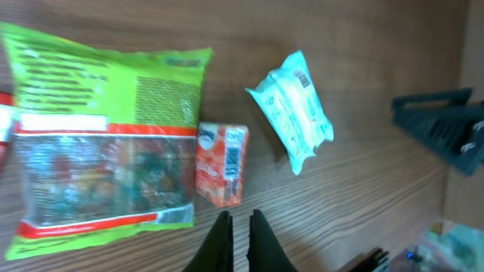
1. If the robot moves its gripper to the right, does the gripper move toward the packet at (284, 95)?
Yes
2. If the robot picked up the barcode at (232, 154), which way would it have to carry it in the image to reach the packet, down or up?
Up
